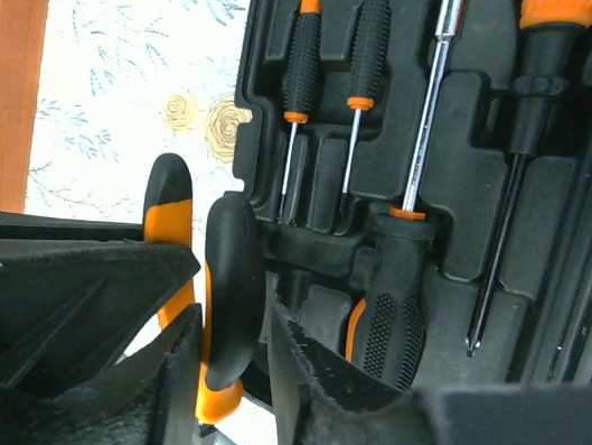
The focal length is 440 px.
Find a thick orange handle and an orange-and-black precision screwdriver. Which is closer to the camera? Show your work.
Thick orange handle: pixel (548, 3), depth ~ 14.2 cm
Orange-and-black precision screwdriver: pixel (302, 68), depth ~ 19.6 cm
Comparison: 14.2 < 19.6
Answer: thick orange handle
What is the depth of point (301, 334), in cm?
11.1
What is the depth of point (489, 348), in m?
0.17
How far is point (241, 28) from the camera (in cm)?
23.8
